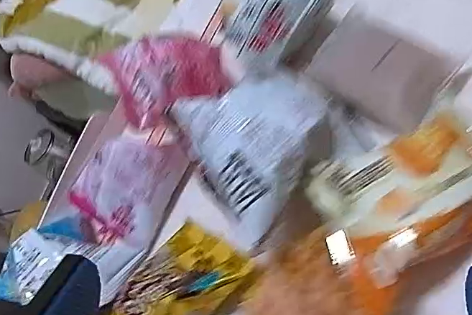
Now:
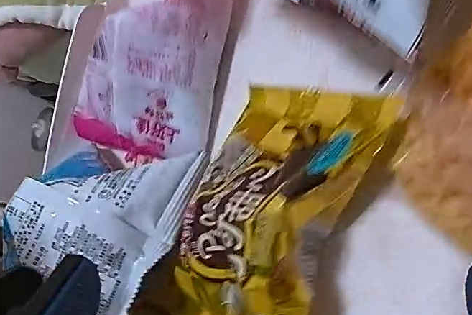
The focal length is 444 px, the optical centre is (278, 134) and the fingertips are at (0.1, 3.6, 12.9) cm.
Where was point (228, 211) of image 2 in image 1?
[145, 292]
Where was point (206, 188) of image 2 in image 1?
[138, 275]
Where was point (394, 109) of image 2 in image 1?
[254, 264]
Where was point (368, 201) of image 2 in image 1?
[230, 310]
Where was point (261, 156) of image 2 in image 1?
[175, 266]
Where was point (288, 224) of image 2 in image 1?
[173, 311]
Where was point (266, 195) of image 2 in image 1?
[167, 291]
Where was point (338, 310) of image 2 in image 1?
out of view
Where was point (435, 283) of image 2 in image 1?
out of view
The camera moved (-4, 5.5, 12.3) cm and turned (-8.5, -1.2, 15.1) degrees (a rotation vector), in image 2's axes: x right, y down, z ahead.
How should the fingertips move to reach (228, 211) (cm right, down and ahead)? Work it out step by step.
Same point in image 1: (145, 292)
Lens distortion: too large to triangulate
Estimated depth ≈ 17.4 cm
Right of the camera = (x - centre x) × depth / focal length = (228 - 278) × 17.4 / 444 = -2.0 cm
Down from the camera = (y - centre y) × depth / focal length = (211 - 134) × 17.4 / 444 = 3.0 cm
From the fingertips = (right, down, depth) - fingertips = (-2.0, 3.0, 17.4) - (0.1, 3.6, 12.9) = (-2.1, -0.6, 4.5) cm
Would the fingertips close on that exact spot? no
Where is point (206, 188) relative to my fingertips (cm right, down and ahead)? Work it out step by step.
Same point in image 1: (138, 275)
Lens distortion: too large to triangulate
Estimated depth ≈ 18.8 cm
Right of the camera = (x - centre x) × depth / focal length = (206 - 278) × 18.8 / 444 = -3.0 cm
Down from the camera = (y - centre y) × depth / focal length = (188 - 134) × 18.8 / 444 = 2.3 cm
From the fingertips = (right, down, depth) - fingertips = (-3.0, 2.3, 18.8) - (0.1, 3.6, 12.9) = (-3.1, -1.3, 5.9) cm
Would the fingertips close on that exact spot? no
